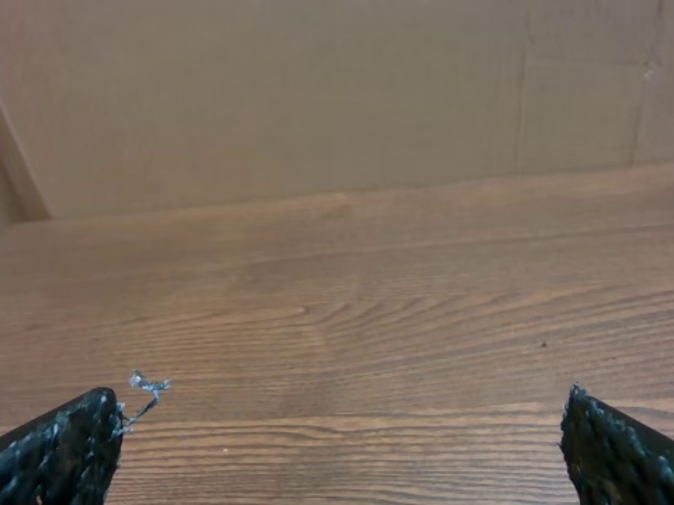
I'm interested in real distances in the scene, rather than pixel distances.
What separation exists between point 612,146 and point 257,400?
1.754 ft

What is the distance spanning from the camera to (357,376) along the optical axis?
330 mm

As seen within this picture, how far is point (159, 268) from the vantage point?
51.0 centimetres

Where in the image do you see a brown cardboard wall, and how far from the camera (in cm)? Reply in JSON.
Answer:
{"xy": [318, 97], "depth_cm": 56.9}

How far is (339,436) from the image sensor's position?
28.7 centimetres

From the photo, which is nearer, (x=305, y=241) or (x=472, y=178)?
(x=305, y=241)

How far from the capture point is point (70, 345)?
410mm

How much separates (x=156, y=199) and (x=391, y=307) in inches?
16.58

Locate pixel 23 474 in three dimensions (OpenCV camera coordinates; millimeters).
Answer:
(-47, 33, 69)

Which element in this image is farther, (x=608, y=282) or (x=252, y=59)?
(x=252, y=59)

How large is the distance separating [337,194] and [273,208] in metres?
0.089

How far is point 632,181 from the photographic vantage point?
1.741 feet

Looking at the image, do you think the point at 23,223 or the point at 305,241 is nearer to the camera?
the point at 305,241

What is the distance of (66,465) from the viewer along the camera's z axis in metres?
0.079

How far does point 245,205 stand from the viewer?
24.80 inches

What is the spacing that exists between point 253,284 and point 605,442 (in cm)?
40.0

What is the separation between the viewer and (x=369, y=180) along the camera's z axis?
619 millimetres

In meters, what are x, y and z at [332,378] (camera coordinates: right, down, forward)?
(-0.003, 0.091, 0.332)
